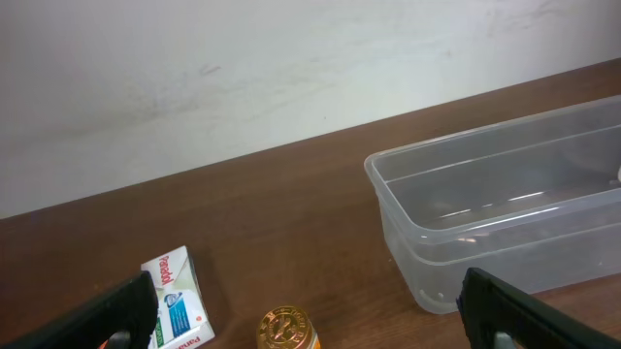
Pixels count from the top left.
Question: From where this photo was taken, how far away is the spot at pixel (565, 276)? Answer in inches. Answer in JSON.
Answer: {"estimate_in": 9.8}

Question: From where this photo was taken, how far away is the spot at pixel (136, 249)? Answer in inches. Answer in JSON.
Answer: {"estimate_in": 16.8}

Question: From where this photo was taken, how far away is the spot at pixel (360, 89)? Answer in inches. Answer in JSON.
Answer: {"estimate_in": 24.1}

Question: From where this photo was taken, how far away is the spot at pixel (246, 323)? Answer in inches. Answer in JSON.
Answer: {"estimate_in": 11.4}

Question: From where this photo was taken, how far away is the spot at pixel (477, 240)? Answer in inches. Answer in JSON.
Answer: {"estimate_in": 8.4}

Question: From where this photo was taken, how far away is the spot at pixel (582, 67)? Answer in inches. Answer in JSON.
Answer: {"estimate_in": 26.6}

